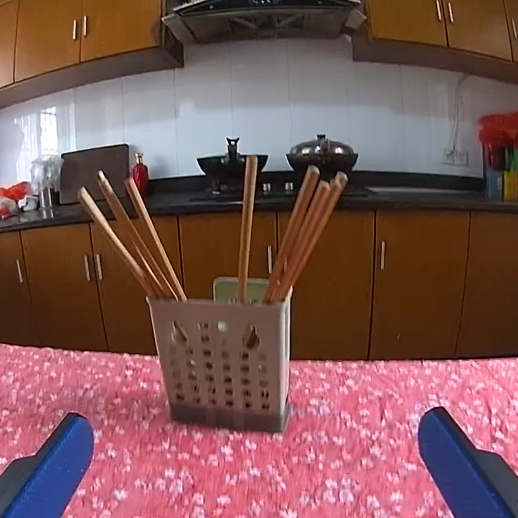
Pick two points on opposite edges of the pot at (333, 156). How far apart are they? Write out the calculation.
Actual size ≈ 27.4 cm
Edges: (290, 150), (356, 161)
Size in the image = √((356 − 290)² + (161 − 150)²) = 67 px
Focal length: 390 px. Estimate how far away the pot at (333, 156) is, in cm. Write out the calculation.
Depth = focal length × actual size ÷ size in the image = 390 × 27.4 ÷ 67 = 159.5 cm
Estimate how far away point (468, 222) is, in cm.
136.4
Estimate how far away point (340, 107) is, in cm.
175.0
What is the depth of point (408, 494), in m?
0.28
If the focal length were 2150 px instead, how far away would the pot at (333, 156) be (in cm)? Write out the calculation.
Depth = focal length × actual size ÷ size in the image = 2150 × 27.4 ÷ 67 = 879.3 cm
